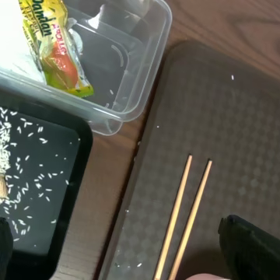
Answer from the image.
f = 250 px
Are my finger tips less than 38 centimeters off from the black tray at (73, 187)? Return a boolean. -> True
